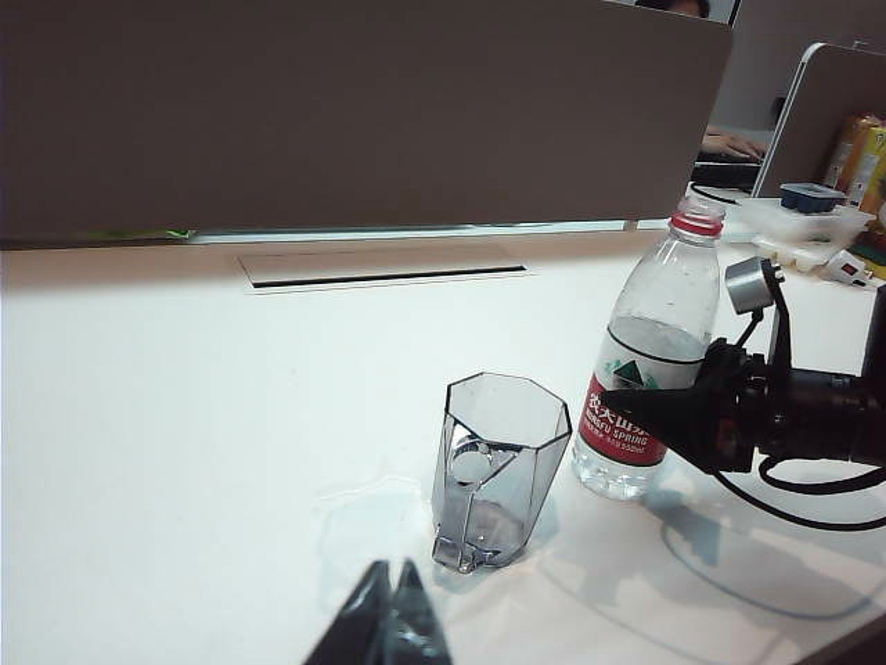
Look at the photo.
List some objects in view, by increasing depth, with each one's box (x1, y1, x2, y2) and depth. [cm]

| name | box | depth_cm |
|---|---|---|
| transparent plastic cup | [432, 373, 572, 574] | 42.0 |
| gray desk partition | [0, 0, 730, 238] | 70.6 |
| clear plastic container | [739, 198, 875, 247] | 108.5 |
| gray desk partition | [753, 44, 886, 197] | 117.8 |
| yellow package | [822, 114, 880, 191] | 125.4 |

